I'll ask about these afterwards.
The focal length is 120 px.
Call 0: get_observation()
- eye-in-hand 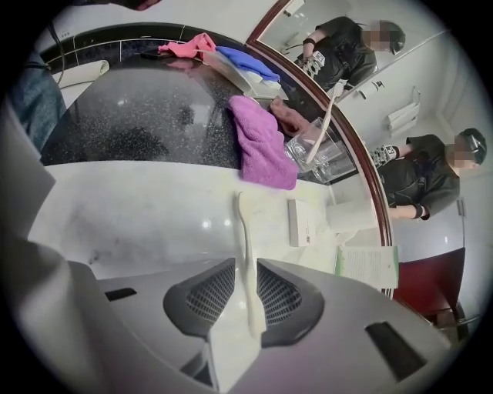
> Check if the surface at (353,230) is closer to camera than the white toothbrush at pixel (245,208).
no
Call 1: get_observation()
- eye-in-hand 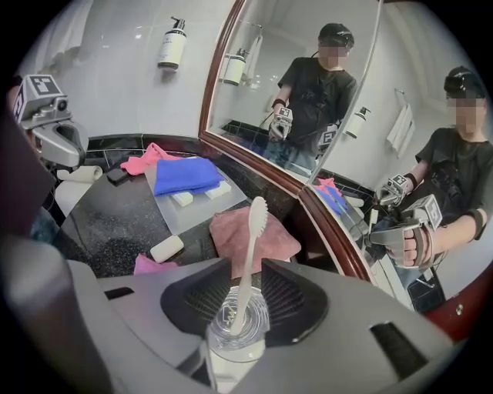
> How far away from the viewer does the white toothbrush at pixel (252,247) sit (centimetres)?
11.1
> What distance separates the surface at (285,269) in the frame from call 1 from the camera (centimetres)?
8.0
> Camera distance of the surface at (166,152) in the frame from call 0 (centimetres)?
11.1
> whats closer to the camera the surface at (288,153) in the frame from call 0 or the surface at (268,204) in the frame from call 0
surface at (268,204) in the frame from call 0
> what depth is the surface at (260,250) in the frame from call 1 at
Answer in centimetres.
19.4
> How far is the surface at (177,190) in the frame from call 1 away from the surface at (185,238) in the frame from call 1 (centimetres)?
9.7
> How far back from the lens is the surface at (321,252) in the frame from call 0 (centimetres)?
19.8
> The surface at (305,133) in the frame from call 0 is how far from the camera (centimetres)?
17.5
